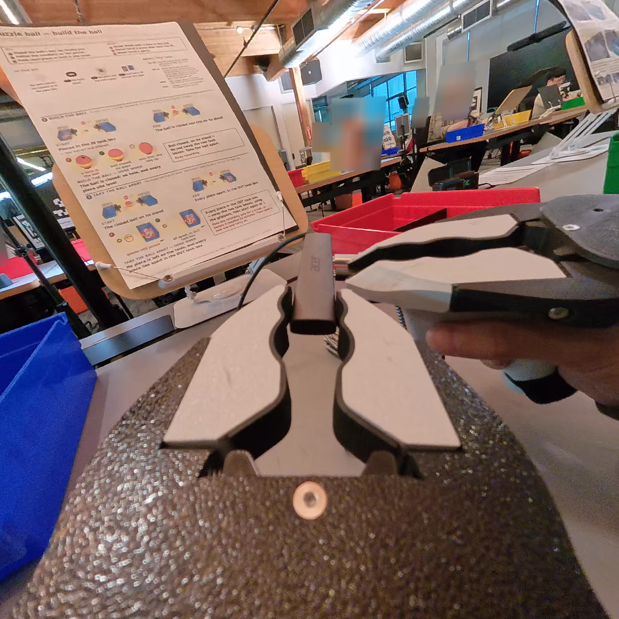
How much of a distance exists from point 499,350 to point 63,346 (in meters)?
0.452

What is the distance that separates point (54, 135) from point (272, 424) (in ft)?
1.805

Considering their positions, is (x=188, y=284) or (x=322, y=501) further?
(x=188, y=284)

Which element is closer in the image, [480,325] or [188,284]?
[480,325]

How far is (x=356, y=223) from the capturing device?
0.574 metres

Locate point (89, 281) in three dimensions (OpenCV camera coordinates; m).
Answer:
(-0.575, -0.074, 0.716)

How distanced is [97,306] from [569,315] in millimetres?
925

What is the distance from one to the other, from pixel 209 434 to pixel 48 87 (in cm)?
60.8

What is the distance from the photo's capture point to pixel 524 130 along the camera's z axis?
288.6 cm

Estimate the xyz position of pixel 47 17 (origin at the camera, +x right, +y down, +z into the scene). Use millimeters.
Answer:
(-3294, -3669, 3504)

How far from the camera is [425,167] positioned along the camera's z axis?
314.7 cm

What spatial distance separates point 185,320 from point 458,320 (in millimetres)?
485

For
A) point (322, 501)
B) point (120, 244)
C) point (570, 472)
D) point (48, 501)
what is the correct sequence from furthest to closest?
point (120, 244), point (48, 501), point (570, 472), point (322, 501)

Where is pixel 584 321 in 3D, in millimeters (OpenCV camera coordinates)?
(104, 5, 103)

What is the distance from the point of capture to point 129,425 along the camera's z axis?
66 millimetres

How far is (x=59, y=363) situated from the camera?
312 mm

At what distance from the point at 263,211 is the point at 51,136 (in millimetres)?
305

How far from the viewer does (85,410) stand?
0.336 m

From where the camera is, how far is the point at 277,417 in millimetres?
70

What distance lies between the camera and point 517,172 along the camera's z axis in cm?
90.7

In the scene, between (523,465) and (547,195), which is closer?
(523,465)

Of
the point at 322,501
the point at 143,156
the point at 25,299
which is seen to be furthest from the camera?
the point at 25,299

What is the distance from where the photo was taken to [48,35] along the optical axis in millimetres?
426
